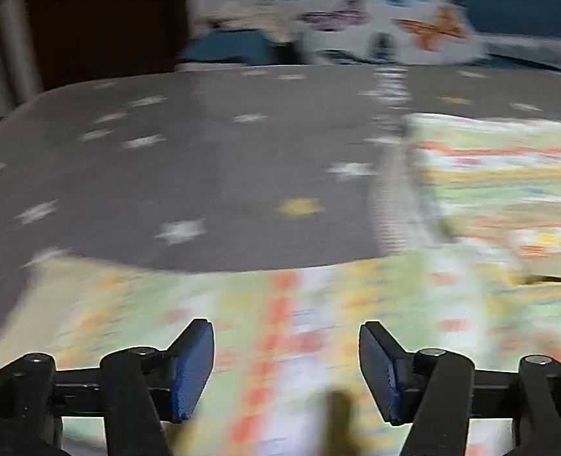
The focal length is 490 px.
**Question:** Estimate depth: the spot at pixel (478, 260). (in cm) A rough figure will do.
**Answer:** It's about 24 cm away.

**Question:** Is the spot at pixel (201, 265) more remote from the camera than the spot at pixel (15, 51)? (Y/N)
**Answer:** N

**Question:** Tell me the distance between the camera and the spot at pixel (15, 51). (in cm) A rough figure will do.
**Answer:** It's 205 cm away.

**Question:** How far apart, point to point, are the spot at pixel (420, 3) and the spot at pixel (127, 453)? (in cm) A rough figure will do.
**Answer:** approx 168 cm

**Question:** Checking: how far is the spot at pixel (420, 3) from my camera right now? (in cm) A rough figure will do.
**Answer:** Somewhere near 146 cm.

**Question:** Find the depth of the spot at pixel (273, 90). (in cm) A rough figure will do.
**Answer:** 51 cm.

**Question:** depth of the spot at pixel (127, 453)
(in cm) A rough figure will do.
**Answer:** About 7 cm from the camera.

